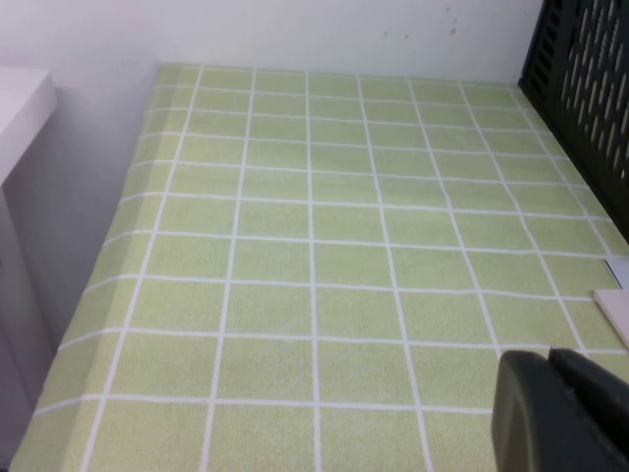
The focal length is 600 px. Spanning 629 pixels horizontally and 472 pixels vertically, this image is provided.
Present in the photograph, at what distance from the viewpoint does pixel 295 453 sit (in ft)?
0.90

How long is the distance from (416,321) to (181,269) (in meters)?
0.14

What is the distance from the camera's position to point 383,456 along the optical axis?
275 mm

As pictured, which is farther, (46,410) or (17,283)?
(17,283)

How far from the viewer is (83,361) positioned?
30.4 centimetres

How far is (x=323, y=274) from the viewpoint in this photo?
36.6 centimetres

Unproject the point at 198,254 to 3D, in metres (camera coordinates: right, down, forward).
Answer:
(-0.074, 0.008, 0.372)

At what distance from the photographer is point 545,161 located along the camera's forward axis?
48.7 centimetres

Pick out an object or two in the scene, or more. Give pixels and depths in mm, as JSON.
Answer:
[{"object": "book holder", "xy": [590, 88], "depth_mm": 475}]

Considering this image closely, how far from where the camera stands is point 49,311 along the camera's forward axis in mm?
769

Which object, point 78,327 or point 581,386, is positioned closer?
point 581,386

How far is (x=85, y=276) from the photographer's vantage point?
733 mm

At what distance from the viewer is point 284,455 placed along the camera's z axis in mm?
271

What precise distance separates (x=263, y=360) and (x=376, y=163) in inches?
8.35

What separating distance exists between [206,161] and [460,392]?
0.839 ft

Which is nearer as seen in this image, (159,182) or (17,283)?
(159,182)

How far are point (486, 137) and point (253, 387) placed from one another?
0.32 meters

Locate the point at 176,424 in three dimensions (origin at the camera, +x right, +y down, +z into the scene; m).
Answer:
(-0.065, 0.085, 0.280)
